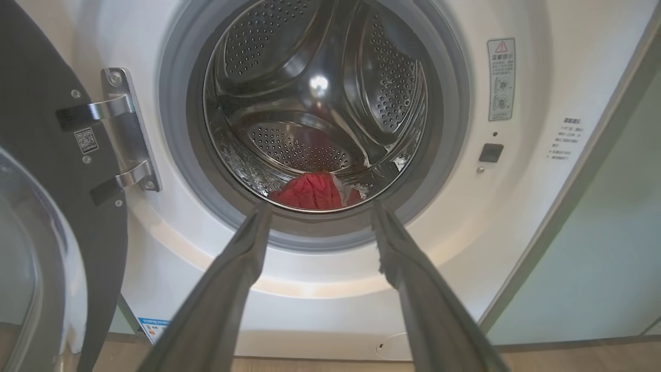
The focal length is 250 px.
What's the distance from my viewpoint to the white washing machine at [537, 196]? Approx. 29.5 cm
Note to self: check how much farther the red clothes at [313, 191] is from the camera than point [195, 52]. Approx. 30.3 cm
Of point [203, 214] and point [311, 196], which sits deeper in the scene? Point [311, 196]
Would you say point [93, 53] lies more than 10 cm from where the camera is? Yep
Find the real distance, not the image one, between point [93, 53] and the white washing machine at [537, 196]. Approx. 48.9 cm
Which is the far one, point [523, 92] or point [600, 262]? Point [600, 262]
